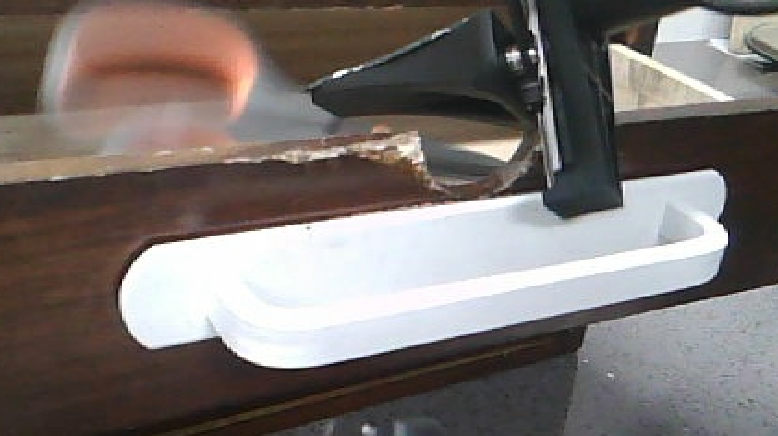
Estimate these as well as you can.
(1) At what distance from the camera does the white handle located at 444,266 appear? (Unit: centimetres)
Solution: It's roughly 25.9 cm from the lens.
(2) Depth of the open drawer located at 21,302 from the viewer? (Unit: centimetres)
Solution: I'd say 21.9 cm.
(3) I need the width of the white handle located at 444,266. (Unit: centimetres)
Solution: Around 3.7 cm, I'd say.
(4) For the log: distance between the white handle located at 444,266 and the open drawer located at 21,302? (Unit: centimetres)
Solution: 11.1 cm or so.
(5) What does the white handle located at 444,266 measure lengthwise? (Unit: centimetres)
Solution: That's around 17.9 cm.
